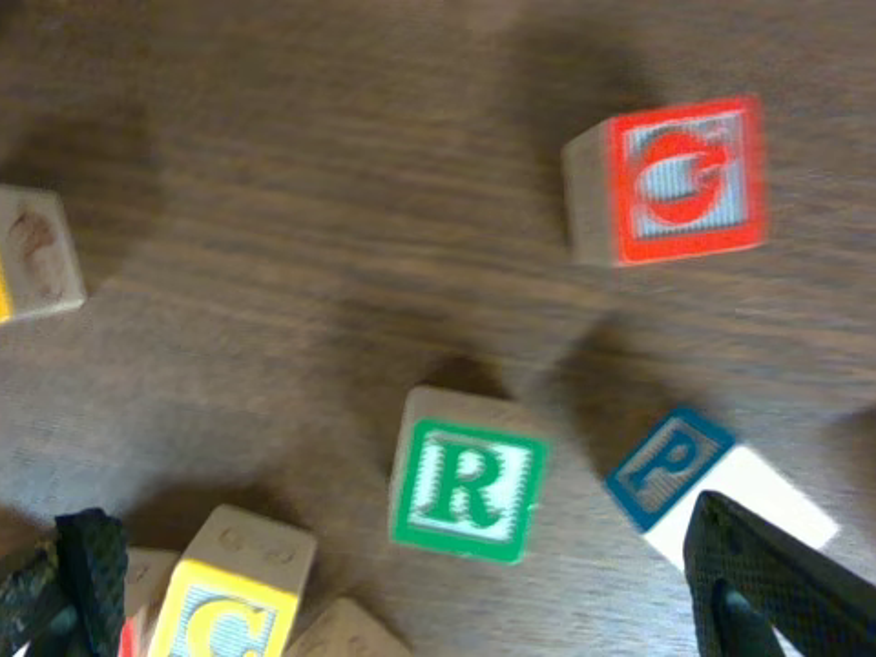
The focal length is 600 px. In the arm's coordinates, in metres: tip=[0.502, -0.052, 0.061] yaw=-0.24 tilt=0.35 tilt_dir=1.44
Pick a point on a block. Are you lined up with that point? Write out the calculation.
Block: pixel (663, 166)
Spot straight below the gripper: (388, 457)
Error right in the picture ≈ 0.054 m
Error up in the picture ≈ 0.064 m
Picture right, in the arm's axes = (cos(yaw), sin(yaw)) = (cos(-0.24), sin(-0.24)) = (0.971, -0.238)
Picture up, in the arm's axes = (-sin(yaw), cos(yaw)) = (0.238, 0.971)
Move = error right * picture right + error up * picture up = 0.054 * (0.971, -0.238) + 0.064 * (0.238, 0.971) = (0.068, 0.049) m
Goal = tip + move = (0.502, -0.052) + (0.068, 0.049) = (0.570, -0.003) m
Length of the move = sqrt(0.068^2 + 0.049^2) = 0.084 m
Lined up (within 0.02 m)? 0.084 >= 0.02, so no
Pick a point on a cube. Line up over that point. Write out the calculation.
Cube: pixel (471, 446)
Spot straight below the gripper: (388, 457)
Error right in the picture ≈ 0.018 m
Error up in the picture ≈ 0.005 m
Picture right, in the arm's axes = (cos(yaw), sin(yaw)) = (cos(-0.24), sin(-0.24)) = (0.971, -0.238)
Picture up, in the arm's axes = (-sin(yaw), cos(yaw)) = (0.238, 0.971)
Move = error right * picture right + error up * picture up = 0.018 * (0.971, -0.238) + 0.005 * (0.238, 0.971) = (0.019, 0.001) m
Goal = tip + move = (0.502, -0.052) + (0.019, 0.001) = (0.521, -0.051) m
Length of the move = sqrt(0.019^2 + 0.001^2) = 0.019 m
Lined up before moving (within 0.02 m)? 0.019 < 0.02, so yes
